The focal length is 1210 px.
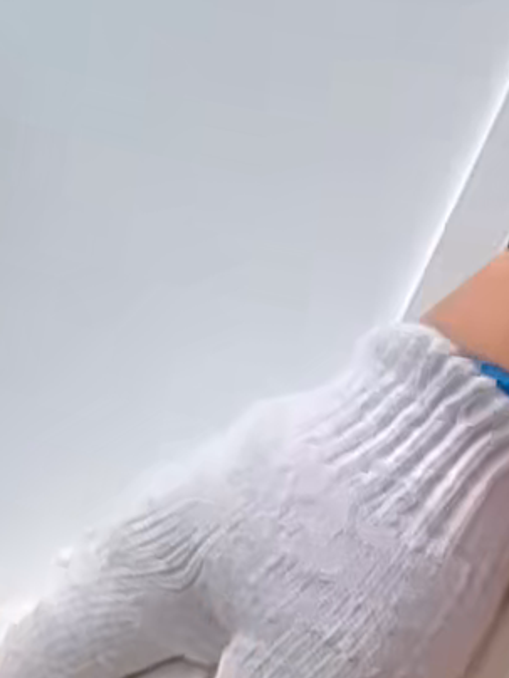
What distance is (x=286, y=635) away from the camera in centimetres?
25.4

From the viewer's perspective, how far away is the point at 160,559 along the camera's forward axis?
0.27m

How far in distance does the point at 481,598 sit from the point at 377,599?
2.3 cm

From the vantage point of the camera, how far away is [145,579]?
26.6 centimetres

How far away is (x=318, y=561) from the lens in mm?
257

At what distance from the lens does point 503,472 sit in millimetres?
266

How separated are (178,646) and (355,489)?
51 millimetres

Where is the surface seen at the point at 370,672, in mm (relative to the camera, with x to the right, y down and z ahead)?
(22, 65, 251)

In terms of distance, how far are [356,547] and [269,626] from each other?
24mm

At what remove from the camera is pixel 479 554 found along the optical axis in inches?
10.35

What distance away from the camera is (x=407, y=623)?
0.26 m

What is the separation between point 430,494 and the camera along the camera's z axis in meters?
0.26

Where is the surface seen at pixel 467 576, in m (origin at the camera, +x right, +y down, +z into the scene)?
(0.043, 0.048, 0.261)

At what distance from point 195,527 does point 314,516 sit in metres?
0.03

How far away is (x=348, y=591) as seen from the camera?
0.835 feet

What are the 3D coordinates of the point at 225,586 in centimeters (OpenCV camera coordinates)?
(-0.6, 5.1, 25.9)
